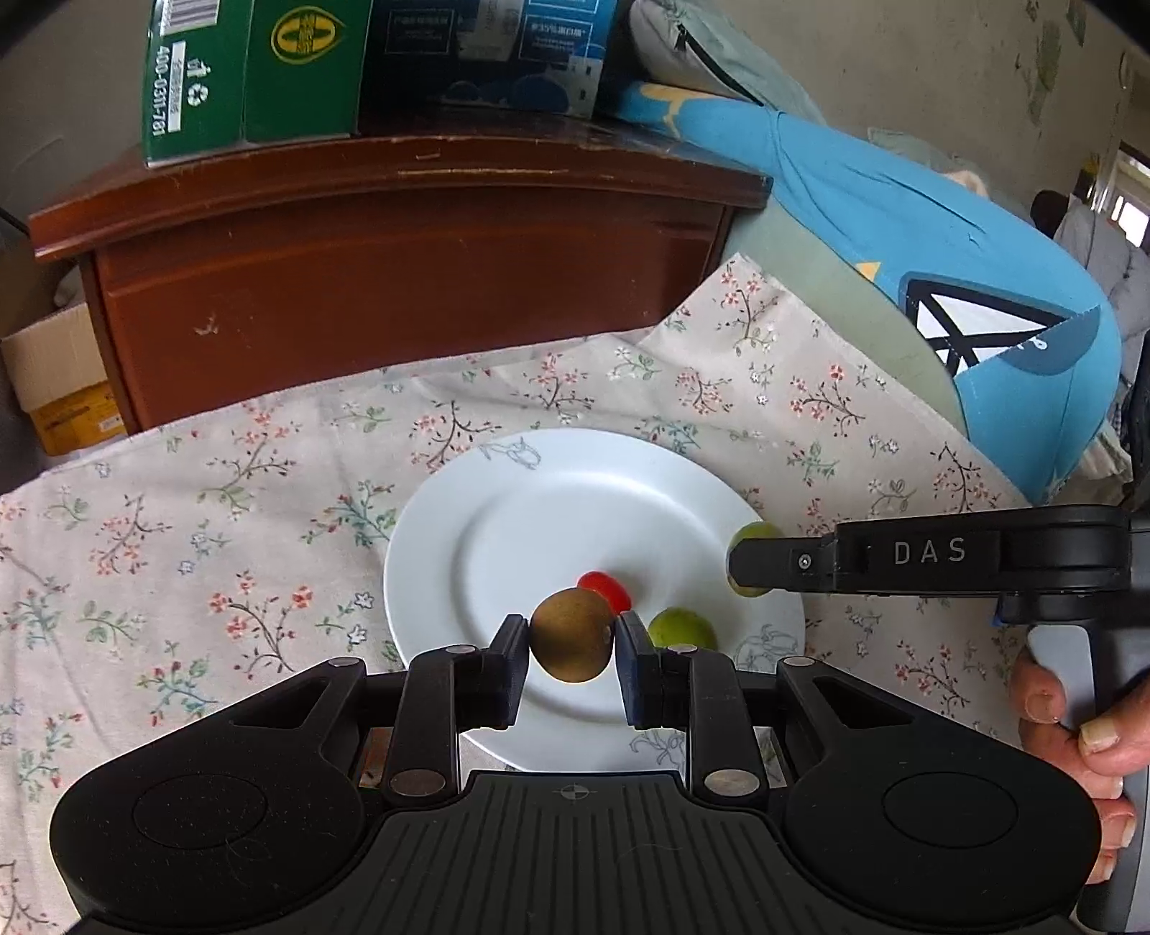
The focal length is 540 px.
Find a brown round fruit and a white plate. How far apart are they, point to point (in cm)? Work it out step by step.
Brown round fruit: pixel (568, 634), depth ≈ 13.8 cm
White plate: pixel (529, 511), depth ≈ 28.0 cm
Difference in the image plane ≈ 3.7 cm
Depth difference = 28.0 - 13.8 = 14.2 cm
Total distance = sqrt(difference in the image plane^2 + depth difference^2) = sqrt(3.7^2 + 14.2^2) = 14.7 cm
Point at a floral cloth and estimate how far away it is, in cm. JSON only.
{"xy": [177, 569], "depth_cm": 21.4}
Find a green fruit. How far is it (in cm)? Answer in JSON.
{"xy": [673, 628], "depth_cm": 21.8}
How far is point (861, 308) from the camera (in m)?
0.320
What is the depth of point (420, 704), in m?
0.081
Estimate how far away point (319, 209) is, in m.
0.229
